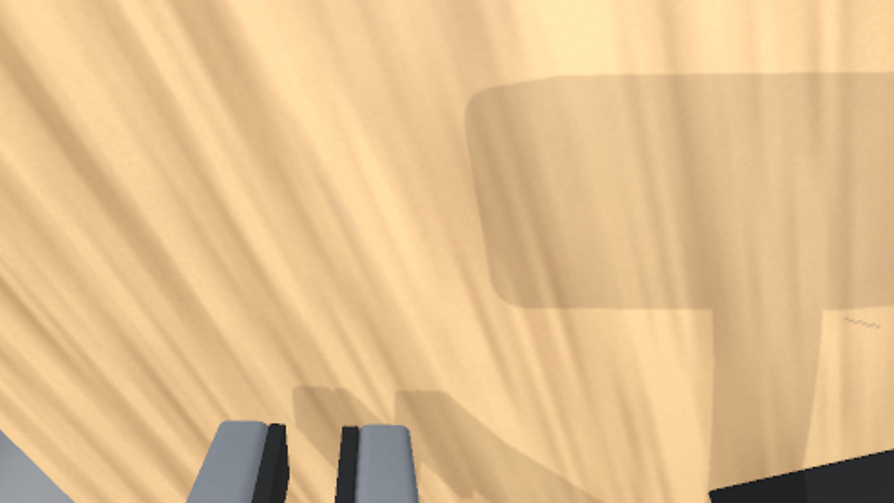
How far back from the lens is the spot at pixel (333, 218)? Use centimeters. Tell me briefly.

9.2 centimetres from the camera.

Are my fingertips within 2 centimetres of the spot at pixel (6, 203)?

no

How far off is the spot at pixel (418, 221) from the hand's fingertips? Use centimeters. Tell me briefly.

3.7 centimetres away.

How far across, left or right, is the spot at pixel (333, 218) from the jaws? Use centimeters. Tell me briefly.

Roughly 0.3 centimetres to the right for the spot at pixel (333, 218).

